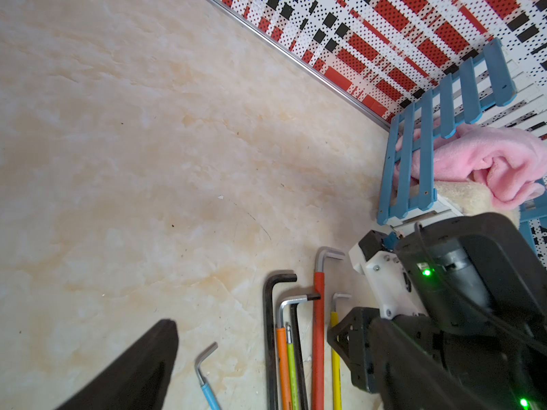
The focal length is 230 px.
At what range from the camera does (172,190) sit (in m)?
0.28

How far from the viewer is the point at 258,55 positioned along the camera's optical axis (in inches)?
17.15

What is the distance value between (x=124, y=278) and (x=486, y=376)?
0.988ft

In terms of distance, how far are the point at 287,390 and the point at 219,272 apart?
0.477 ft

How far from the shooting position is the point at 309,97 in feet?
1.52

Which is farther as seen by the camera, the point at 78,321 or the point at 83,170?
the point at 83,170

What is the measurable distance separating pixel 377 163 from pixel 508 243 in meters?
0.38

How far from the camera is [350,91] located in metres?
0.53

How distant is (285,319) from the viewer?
0.969ft

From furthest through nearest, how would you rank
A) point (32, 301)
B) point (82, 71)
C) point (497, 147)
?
point (497, 147) > point (82, 71) > point (32, 301)

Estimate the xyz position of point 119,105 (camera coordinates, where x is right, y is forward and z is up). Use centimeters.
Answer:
(-19.3, 28.1, 11.6)

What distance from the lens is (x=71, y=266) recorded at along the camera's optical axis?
0.700 ft

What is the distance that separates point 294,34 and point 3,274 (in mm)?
537

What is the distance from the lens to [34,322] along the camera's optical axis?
0.19 m

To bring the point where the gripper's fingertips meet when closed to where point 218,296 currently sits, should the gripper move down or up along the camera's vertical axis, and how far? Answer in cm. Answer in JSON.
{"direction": "down", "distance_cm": 5.0}

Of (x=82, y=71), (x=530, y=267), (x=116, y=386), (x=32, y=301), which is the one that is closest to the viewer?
(x=116, y=386)

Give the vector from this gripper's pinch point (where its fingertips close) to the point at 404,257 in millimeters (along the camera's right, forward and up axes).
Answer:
(102, 82, 12)

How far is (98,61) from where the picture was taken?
28.7 centimetres

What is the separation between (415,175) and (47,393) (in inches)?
21.12

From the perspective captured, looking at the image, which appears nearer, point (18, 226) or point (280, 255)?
point (18, 226)

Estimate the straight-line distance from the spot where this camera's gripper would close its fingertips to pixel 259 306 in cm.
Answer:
20.2

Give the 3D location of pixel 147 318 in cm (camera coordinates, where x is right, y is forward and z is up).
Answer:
(-12.6, 22.9, -10.7)

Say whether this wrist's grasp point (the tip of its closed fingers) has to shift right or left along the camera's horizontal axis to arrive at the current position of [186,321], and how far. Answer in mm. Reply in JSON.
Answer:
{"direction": "left", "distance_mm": 92}

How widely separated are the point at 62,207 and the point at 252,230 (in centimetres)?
20.4

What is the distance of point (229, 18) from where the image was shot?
1.419ft

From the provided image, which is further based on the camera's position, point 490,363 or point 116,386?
point 490,363

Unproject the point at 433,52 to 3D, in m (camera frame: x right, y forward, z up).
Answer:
(0.302, 0.436, 0.271)
